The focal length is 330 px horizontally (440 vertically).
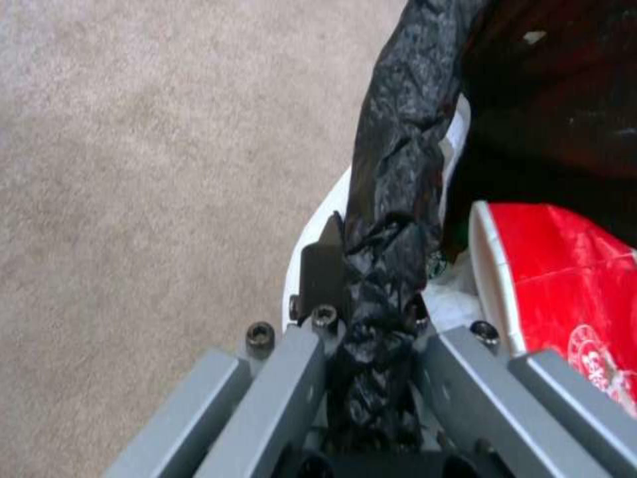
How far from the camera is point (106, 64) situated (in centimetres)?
60.1

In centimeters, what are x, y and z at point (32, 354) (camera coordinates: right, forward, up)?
(-33.0, 37.1, -10.1)

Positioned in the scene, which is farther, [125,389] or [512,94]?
[125,389]

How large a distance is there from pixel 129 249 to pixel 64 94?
27.3 cm

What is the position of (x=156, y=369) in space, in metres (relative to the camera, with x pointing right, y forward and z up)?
(-0.200, 0.401, -0.122)

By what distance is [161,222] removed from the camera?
48.0 centimetres

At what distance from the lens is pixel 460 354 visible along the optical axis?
0.278 feet

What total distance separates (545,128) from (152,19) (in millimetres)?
764

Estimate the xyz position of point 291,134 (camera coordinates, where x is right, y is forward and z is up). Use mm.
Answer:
(-53, 655, 157)

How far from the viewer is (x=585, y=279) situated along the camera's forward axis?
19.1 centimetres

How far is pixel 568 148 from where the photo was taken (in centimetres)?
18.7

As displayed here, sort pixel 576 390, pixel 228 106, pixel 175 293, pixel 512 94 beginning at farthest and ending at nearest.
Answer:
1. pixel 228 106
2. pixel 175 293
3. pixel 512 94
4. pixel 576 390

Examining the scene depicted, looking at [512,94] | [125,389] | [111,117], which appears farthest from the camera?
[111,117]

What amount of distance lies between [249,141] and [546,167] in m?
0.503

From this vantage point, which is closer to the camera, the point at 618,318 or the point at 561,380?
the point at 561,380

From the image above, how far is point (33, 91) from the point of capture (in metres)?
0.531

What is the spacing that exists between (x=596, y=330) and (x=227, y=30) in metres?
0.785

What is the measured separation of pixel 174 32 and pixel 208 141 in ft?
0.849

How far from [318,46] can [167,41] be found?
13.96 inches

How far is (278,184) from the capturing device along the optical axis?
1.921ft

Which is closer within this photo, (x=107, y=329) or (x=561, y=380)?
(x=561, y=380)

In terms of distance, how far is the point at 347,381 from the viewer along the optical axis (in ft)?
0.308

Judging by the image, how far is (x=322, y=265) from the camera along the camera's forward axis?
0.119 metres
